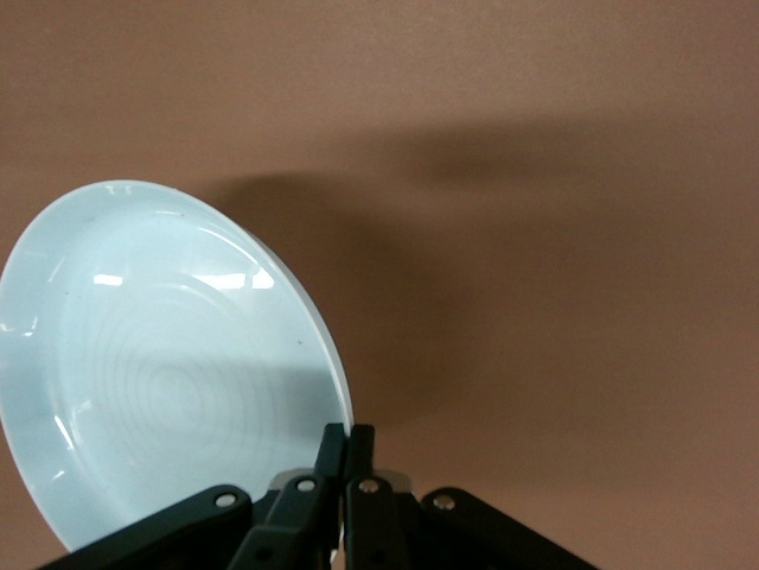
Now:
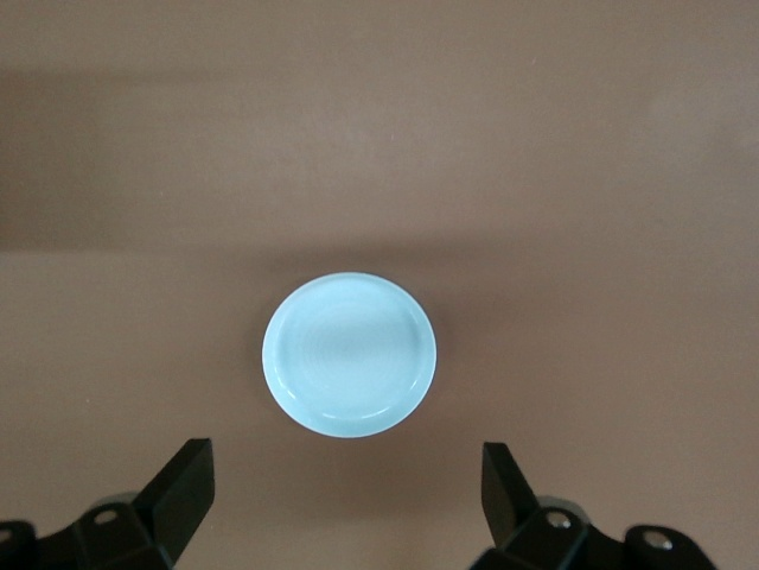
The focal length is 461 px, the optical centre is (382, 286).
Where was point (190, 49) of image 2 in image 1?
out of view
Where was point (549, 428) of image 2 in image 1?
[638, 465]
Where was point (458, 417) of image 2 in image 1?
[484, 435]
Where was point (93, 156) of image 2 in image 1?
out of view
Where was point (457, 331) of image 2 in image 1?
[488, 307]
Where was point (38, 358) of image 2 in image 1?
out of view
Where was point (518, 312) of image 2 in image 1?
[605, 281]
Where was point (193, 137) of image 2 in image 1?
out of view
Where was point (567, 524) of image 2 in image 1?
on the gripper
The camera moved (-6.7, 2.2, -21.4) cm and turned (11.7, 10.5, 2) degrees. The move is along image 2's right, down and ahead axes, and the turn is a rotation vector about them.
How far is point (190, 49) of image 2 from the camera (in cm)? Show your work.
Match in image 1: out of view, so can't triangulate
Depth by eye ≈ 43.4 cm
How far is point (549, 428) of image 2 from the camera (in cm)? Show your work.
Match in image 1: (638, 465)
Lens distortion: small
Without the rotation = (638, 465) rotated by (-11.7, -10.5, -2) degrees = (563, 555)
Parallax in y = 555 − 428 = 127 px
Pixels from centre = 555 − 286 = 269 px
Depth = (focal length × move down − pixels from centre × move ahead) / parallax = (461 × 2.2 − 269 × (-21.4)) / 127 = (1014.2 − (-5756.6)) / 127 = 6770.8 / 127 = 53.3 cm
